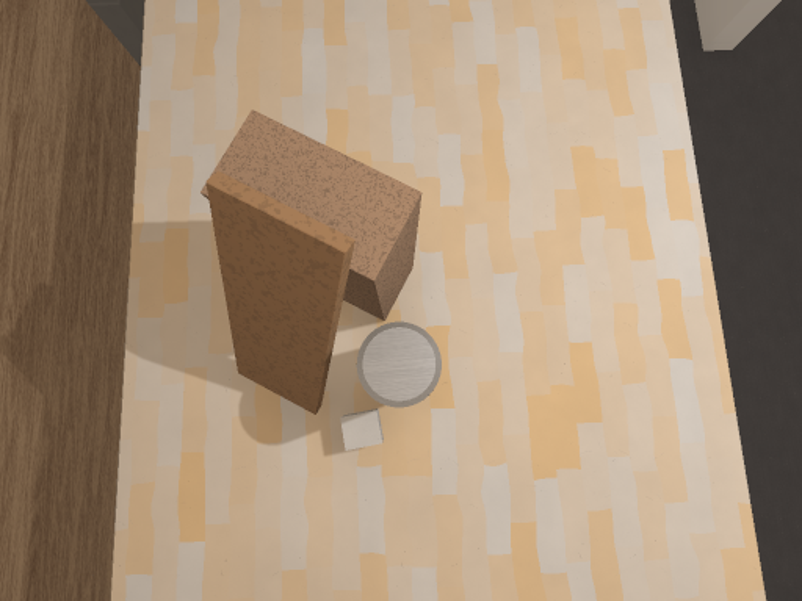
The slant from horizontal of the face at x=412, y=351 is 0 deg.
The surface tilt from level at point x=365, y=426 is 0 deg.
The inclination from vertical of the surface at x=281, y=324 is 27 deg.
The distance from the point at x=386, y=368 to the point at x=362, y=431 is 4.7 in.
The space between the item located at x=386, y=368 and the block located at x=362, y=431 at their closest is 0.5 in.
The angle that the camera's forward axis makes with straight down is 10 deg.
